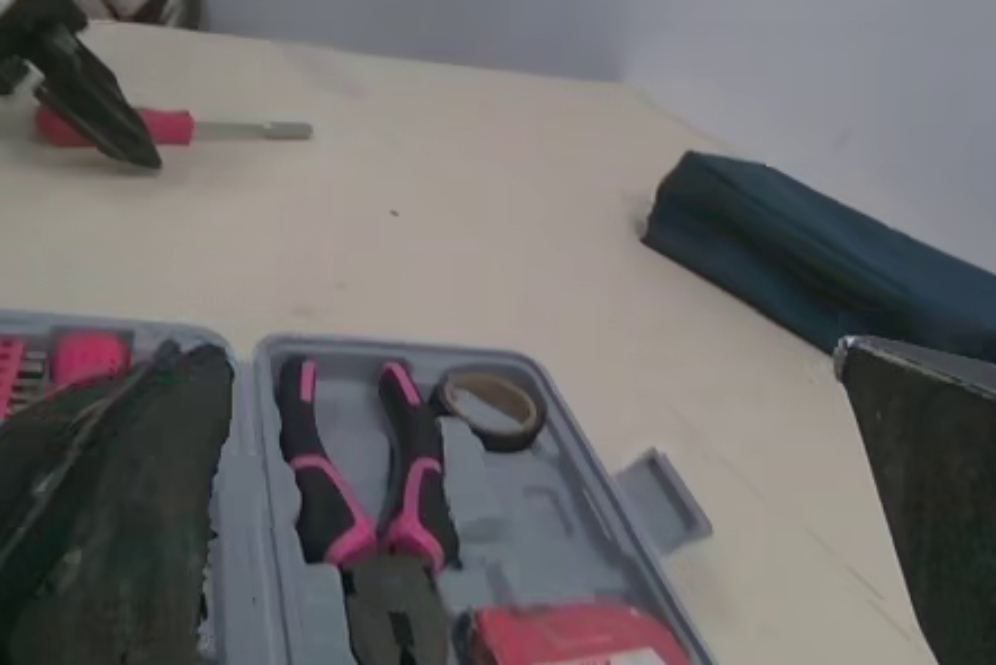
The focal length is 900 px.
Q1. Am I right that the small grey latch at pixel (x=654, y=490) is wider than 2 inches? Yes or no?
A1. No.

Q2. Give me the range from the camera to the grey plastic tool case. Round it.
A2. From the viewpoint of this photo, the grey plastic tool case is 12 inches away.

